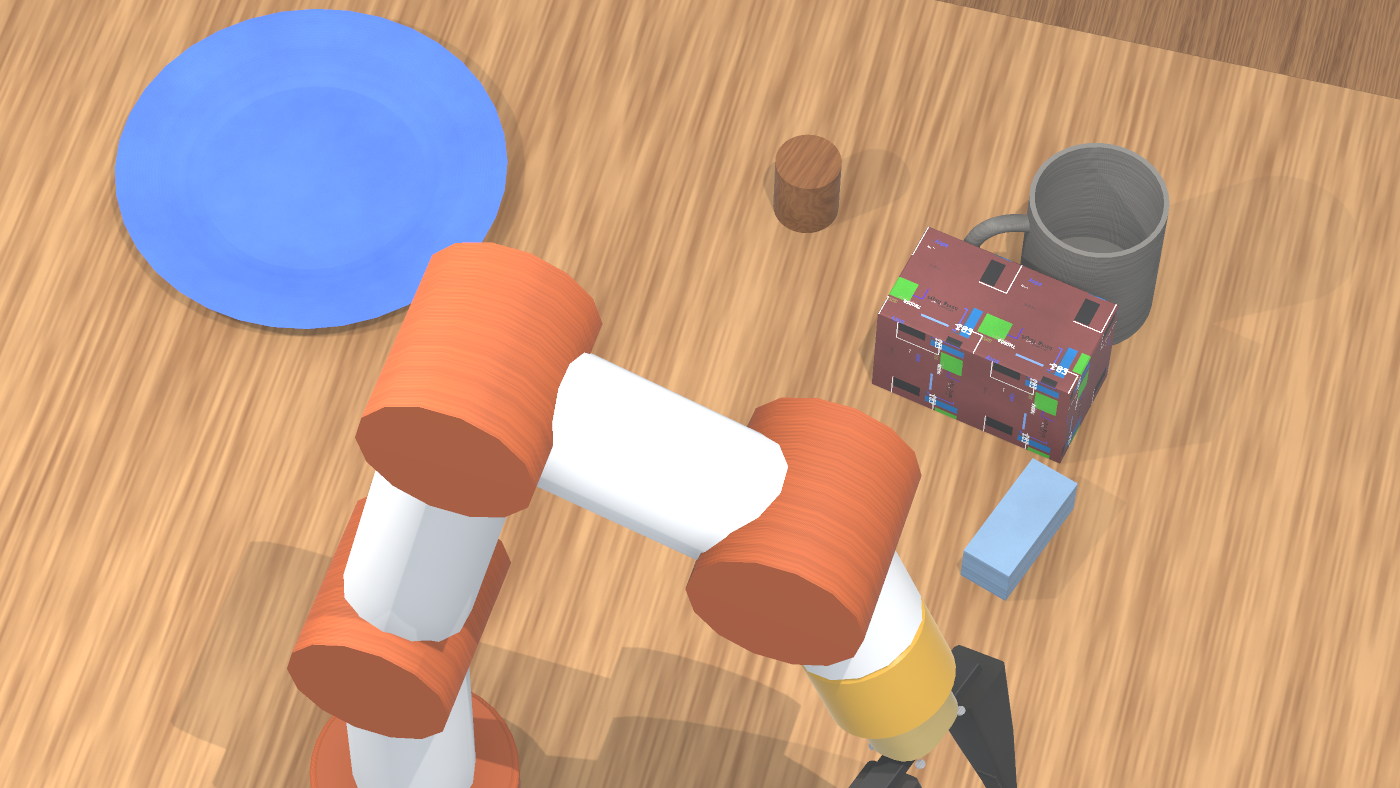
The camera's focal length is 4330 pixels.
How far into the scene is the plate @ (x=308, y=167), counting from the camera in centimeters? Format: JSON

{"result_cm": 253}

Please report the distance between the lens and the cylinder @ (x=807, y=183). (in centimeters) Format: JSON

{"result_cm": 248}

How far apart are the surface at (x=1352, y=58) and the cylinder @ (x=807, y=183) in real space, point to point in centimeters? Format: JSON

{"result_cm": 132}

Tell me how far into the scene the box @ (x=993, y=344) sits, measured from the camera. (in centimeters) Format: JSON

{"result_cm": 238}

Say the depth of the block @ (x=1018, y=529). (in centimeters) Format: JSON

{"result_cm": 237}

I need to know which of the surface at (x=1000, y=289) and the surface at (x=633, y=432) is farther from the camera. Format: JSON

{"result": "surface at (x=1000, y=289)"}

